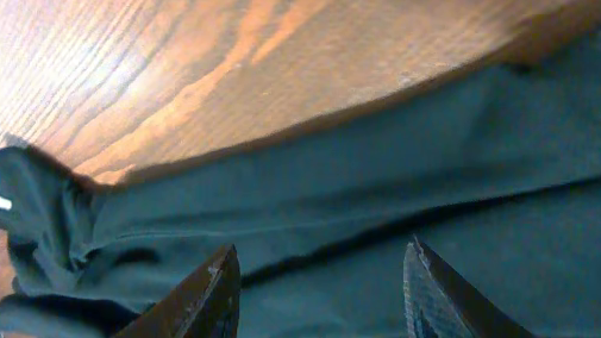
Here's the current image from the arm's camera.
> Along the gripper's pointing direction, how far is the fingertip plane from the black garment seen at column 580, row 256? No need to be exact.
approx. 6 centimeters
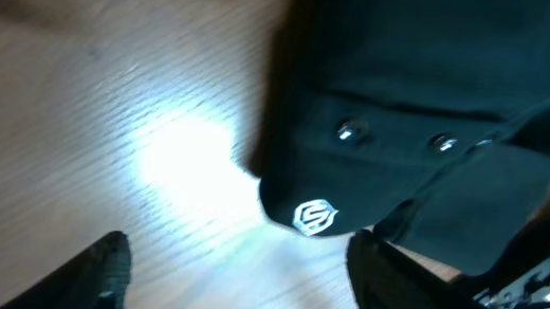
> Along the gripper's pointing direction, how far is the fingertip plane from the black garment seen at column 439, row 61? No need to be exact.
approx. 8 centimeters
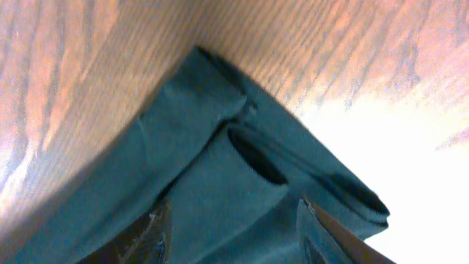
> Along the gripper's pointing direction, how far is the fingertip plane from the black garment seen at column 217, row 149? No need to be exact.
approx. 7 centimeters
